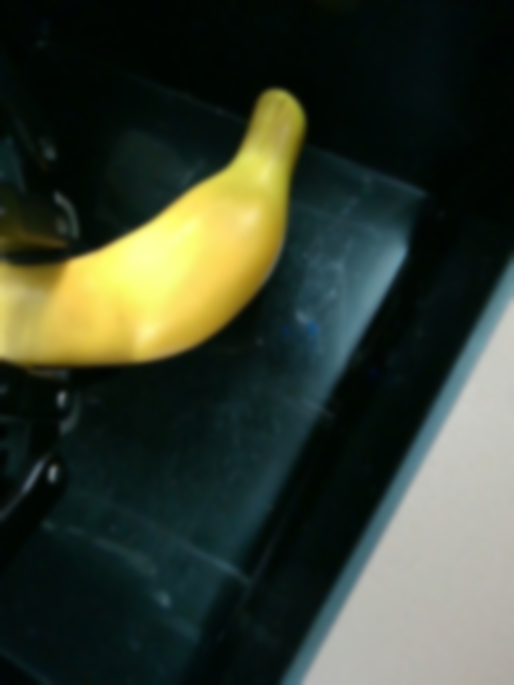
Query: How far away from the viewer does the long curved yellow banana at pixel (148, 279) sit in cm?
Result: 11.1 centimetres
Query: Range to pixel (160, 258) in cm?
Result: 11.1 centimetres
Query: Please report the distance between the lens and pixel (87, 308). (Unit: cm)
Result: 11.3 centimetres
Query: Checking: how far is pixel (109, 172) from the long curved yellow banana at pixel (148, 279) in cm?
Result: 12.5 centimetres
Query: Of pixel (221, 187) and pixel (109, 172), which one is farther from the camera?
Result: Pixel (109, 172)
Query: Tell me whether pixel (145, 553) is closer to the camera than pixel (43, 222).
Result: No
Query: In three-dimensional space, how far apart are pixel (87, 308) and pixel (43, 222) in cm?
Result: 2.5 centimetres
